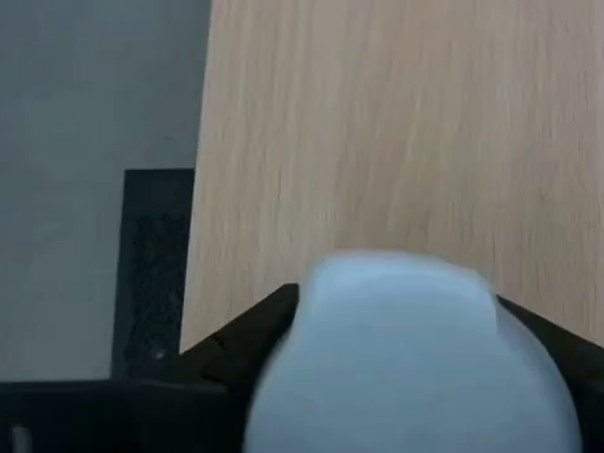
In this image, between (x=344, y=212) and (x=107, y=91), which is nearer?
(x=344, y=212)

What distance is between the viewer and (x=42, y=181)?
1122 mm

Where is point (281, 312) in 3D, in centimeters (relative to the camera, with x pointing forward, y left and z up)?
(8.6, 0.4, -1.8)

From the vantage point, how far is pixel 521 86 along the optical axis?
12.8cm

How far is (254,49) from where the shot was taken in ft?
0.49

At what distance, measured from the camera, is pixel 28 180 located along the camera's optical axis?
113.2 cm

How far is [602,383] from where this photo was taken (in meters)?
0.05

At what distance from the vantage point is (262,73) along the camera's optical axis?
0.482 ft

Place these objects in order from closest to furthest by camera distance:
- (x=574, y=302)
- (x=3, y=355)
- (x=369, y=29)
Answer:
(x=574, y=302) → (x=369, y=29) → (x=3, y=355)

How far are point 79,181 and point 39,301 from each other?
315mm

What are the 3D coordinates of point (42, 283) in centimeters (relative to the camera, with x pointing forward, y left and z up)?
(107.7, 65.0, -14.4)

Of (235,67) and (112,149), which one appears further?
(112,149)

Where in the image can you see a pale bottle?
(410, 359)

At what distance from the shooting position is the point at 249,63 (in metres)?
0.15

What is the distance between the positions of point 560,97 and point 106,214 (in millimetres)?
1099

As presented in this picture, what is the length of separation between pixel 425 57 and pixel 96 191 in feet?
3.61

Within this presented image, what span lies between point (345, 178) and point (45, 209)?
1181 millimetres

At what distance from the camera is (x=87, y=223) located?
1073mm
